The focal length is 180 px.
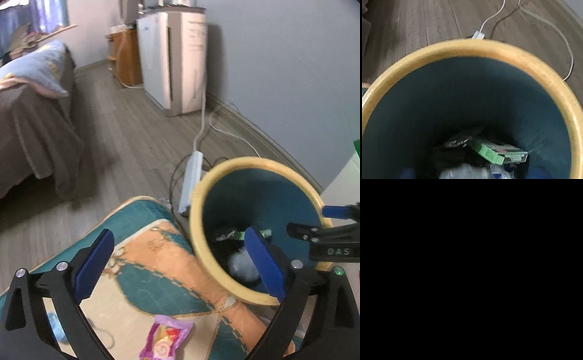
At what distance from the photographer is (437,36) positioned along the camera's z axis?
24.88 inches

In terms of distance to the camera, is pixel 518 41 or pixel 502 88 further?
pixel 518 41

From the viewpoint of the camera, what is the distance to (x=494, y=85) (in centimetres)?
25.0

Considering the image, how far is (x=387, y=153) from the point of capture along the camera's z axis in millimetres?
212

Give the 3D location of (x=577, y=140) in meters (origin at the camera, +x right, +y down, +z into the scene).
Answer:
(0.097, 0.043, 0.140)

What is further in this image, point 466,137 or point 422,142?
point 466,137

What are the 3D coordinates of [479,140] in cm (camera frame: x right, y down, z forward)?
(1.2, 9.3, 32.1)

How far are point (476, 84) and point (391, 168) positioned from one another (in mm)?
169

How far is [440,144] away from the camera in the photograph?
0.329m

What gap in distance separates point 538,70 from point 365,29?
731 millimetres

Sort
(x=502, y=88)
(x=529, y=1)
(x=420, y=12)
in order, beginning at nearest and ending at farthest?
(x=502, y=88)
(x=529, y=1)
(x=420, y=12)

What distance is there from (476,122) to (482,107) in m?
0.051

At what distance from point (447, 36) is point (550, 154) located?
0.537 metres

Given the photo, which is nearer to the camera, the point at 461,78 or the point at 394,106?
the point at 394,106

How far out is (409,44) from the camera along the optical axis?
0.639 metres

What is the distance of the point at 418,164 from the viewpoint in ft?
0.946

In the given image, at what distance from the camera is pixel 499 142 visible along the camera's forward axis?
32.3cm

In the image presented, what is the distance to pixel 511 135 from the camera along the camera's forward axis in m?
0.328

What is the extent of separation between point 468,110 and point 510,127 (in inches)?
3.27

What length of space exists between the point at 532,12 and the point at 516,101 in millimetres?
530

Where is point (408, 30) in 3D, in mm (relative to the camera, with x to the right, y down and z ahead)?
(-259, -251, 688)

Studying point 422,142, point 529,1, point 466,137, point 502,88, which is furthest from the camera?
point 529,1

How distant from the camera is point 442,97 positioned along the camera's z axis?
0.879 feet
